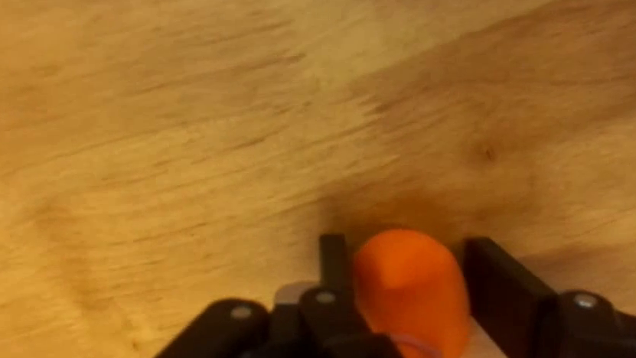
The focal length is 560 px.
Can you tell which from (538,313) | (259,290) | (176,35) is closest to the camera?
(538,313)

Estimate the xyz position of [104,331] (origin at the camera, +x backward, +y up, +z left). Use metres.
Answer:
(-0.204, -0.057, 0.079)

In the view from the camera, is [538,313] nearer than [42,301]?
Yes

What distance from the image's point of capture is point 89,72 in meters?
0.160

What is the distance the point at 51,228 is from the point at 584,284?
170 millimetres

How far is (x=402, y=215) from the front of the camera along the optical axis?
0.540 ft

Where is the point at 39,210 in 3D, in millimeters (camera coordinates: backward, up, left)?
(-184, -11, 92)

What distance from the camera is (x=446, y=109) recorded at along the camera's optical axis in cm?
14.9

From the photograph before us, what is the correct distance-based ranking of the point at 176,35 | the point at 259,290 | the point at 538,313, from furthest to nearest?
the point at 259,290
the point at 176,35
the point at 538,313

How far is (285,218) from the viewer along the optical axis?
17.1 cm

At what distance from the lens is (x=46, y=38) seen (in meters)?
0.157

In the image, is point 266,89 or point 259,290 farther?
point 259,290

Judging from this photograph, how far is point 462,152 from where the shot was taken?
0.154 meters

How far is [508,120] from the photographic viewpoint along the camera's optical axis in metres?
0.148

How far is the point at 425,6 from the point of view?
13.9cm

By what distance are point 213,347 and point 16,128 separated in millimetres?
110

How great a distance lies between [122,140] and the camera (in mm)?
168

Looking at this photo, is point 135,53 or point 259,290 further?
point 259,290

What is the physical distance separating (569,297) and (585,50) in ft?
0.194

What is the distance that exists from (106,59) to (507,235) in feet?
0.407

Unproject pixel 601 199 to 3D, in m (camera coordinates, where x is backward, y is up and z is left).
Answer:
(-0.153, -0.006, -0.077)

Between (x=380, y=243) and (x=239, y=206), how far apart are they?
46 mm

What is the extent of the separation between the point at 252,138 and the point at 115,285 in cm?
7.8
